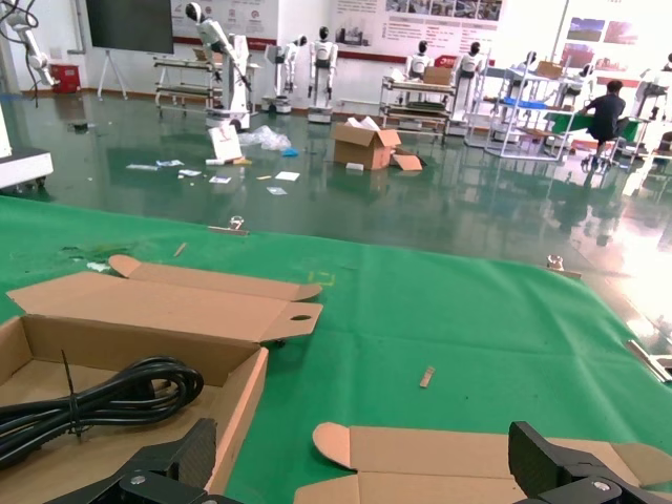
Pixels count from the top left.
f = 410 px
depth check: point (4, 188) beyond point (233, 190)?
no
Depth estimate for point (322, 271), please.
64cm
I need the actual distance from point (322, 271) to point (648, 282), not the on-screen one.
255cm
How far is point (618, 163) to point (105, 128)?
592cm
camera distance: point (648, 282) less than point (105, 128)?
yes
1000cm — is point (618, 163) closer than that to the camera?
yes
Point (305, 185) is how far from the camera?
362cm
